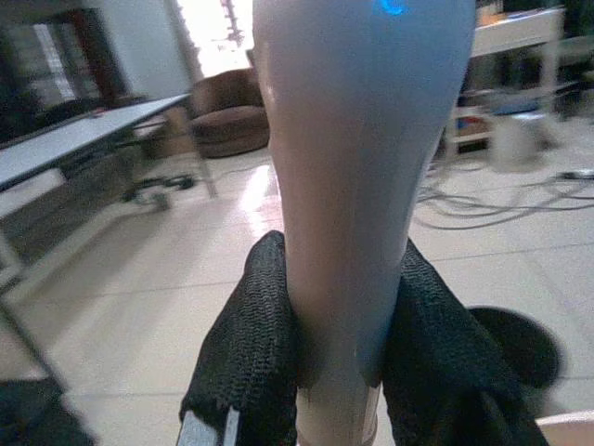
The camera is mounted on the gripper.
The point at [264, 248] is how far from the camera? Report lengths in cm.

Approx. 7.5 cm.

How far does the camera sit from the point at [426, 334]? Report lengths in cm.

Approx. 6.1 cm.

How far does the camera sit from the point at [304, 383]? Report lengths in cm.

Approx. 7.5 cm.

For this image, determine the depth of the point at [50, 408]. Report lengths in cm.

Approx. 90.8 cm.

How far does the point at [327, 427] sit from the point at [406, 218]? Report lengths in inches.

Approx. 2.1 in.

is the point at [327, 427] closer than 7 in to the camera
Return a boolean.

True

